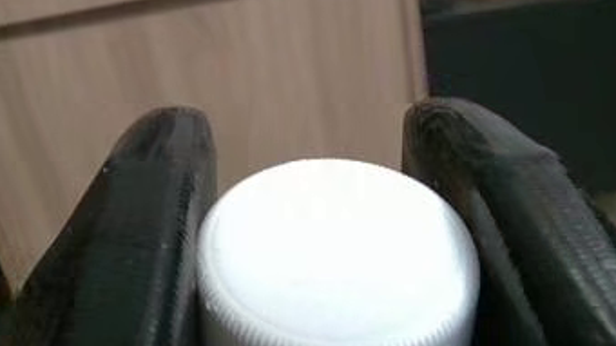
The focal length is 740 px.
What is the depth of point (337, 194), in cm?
7.9
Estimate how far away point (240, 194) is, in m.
0.08
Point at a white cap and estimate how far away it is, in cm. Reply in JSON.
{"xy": [339, 269], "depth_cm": 7.1}
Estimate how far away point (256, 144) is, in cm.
91.3
